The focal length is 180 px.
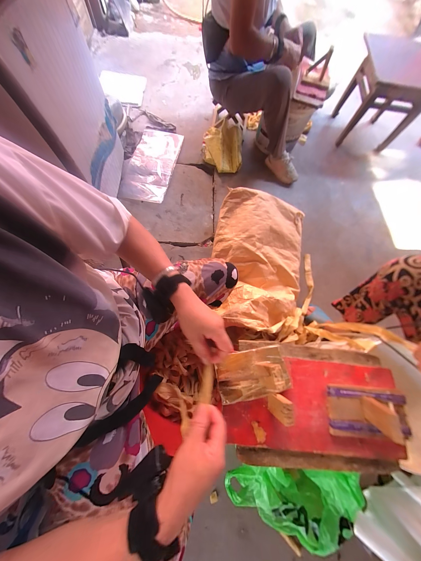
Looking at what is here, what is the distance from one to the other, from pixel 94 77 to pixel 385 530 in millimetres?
1745

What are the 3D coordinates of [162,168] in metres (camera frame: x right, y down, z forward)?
(-0.292, -0.681, 1.084)

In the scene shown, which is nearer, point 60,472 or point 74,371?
point 74,371

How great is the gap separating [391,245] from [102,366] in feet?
4.67

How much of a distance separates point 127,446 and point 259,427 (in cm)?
26.0

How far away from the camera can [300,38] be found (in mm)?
748

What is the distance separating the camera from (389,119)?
1021 mm

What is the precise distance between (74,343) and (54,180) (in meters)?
0.21

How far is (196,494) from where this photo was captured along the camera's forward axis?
0.21 meters

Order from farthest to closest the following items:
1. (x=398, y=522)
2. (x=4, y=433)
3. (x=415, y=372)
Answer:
(x=415, y=372) → (x=398, y=522) → (x=4, y=433)

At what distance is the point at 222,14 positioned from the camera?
0.64 m

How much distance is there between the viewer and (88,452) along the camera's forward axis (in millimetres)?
334

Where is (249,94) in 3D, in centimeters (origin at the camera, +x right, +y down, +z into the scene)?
(17.4, -82.7, 79.4)

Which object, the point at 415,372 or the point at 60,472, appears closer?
the point at 60,472

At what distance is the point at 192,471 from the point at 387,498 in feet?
2.03

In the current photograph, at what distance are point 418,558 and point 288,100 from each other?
4.777 feet

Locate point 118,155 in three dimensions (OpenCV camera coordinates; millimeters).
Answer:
(-506, -692, 988)

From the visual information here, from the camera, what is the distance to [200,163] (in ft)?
3.66

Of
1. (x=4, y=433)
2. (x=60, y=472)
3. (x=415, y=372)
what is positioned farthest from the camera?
(x=415, y=372)

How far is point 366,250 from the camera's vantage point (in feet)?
3.20

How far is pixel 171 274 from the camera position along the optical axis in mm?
309

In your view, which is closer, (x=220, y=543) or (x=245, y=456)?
(x=245, y=456)

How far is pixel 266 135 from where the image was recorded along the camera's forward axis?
3.298 feet
